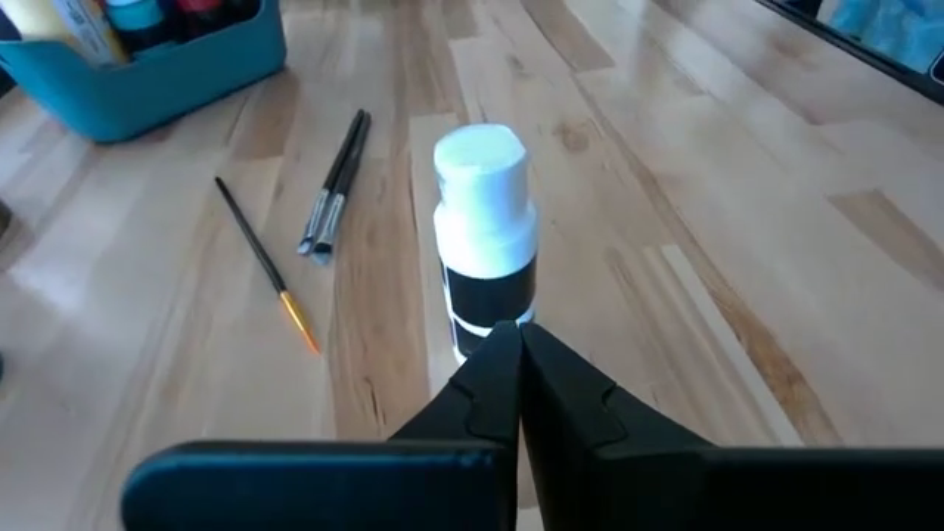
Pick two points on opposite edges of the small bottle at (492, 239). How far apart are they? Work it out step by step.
Actual size ≈ 3.2 cm
Opposite edges: (439, 248), (538, 233)
Apparent size = √((538 − 439)² + (248 − 233)²) = 100 px
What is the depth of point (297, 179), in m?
0.307
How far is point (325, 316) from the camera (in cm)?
22.6
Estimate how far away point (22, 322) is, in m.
0.234
